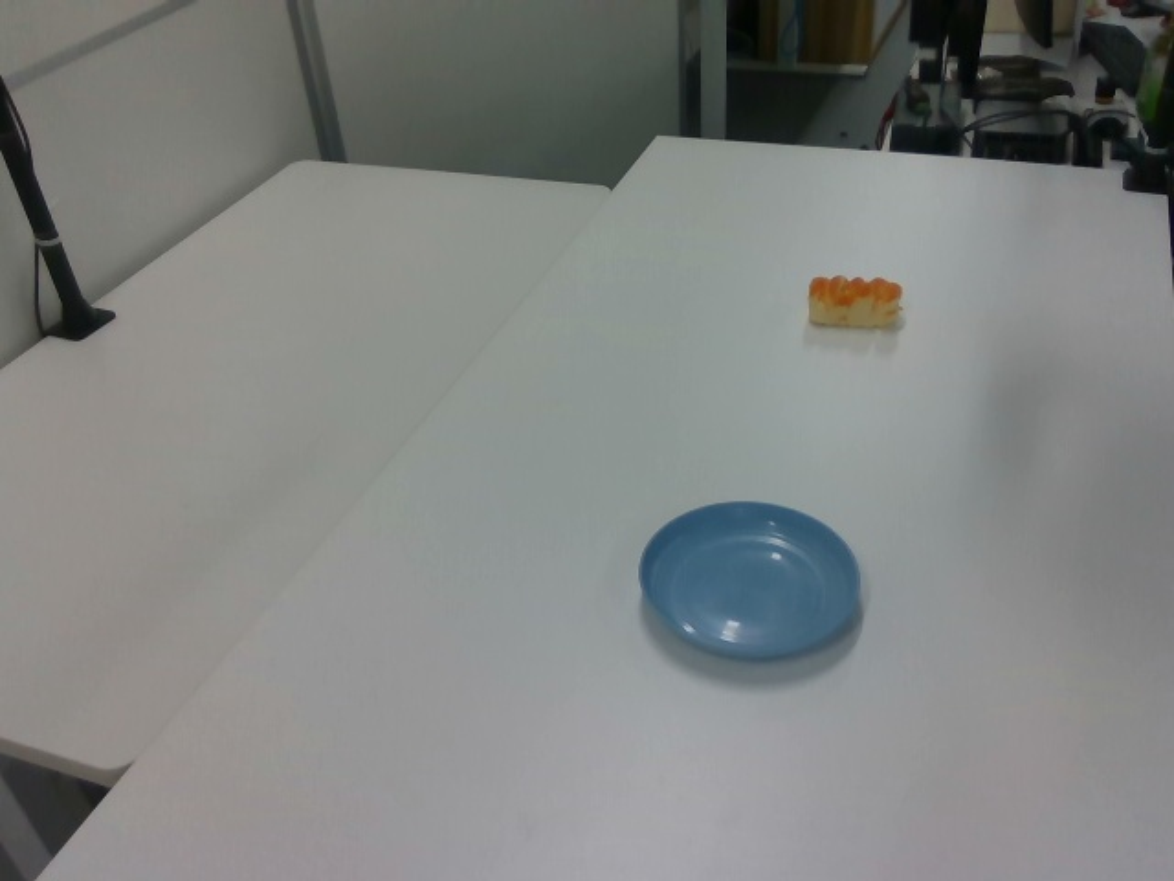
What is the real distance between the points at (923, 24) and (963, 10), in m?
0.09
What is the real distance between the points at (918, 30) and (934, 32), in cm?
1.7
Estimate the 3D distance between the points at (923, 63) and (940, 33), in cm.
3.1
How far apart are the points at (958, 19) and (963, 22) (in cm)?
0.7
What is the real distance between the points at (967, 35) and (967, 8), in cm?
2.8
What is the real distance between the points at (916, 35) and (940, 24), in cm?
2.9
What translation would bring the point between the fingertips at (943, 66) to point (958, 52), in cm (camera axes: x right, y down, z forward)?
2.4, -2.4, 2.7
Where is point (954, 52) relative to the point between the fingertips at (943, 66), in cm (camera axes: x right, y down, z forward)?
2.1, -2.5, 2.9
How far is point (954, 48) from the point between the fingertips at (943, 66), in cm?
4.4
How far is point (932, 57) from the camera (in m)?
1.07
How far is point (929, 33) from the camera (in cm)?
104.6
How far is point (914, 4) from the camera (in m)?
1.04
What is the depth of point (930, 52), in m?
1.07
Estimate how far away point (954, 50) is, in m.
1.16
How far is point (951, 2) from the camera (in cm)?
105.7
